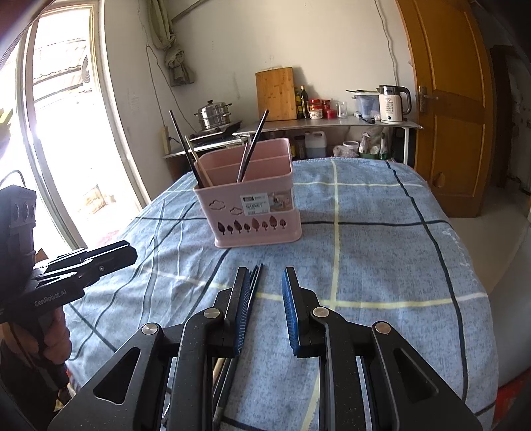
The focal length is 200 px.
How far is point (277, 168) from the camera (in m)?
0.299
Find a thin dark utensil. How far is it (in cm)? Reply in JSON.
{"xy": [246, 159], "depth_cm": 24.7}
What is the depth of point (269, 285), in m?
0.253
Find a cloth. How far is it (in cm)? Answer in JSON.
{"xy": [378, 252], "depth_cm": 25.2}
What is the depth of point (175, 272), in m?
0.301
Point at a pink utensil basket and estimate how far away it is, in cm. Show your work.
Location: (253, 211)
Edge pixels: (199, 202), (292, 189)
Apparent span = sqrt((292 - 199)^2 + (202 - 189)^2) = 94 px
Real span: about 13.7 cm
Depth = focal length * real span / apparent span = 200 * 13.7 / 94 = 29.1 cm
